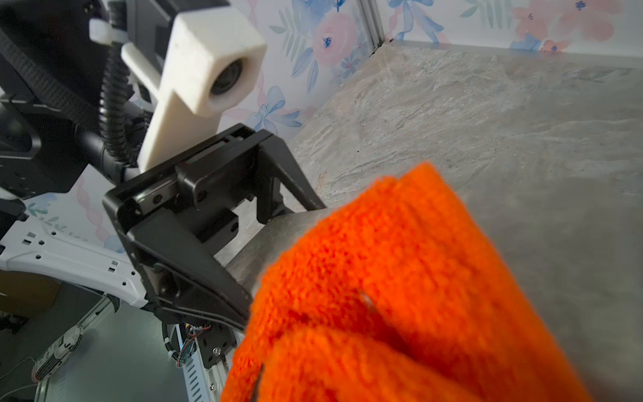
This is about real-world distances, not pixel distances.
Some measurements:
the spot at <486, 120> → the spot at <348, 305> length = 21.1 inches
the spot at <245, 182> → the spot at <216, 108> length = 3.0 inches
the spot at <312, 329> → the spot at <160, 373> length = 24.0 inches
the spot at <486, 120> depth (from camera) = 19.6 inches
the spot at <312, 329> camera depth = 2.3 inches
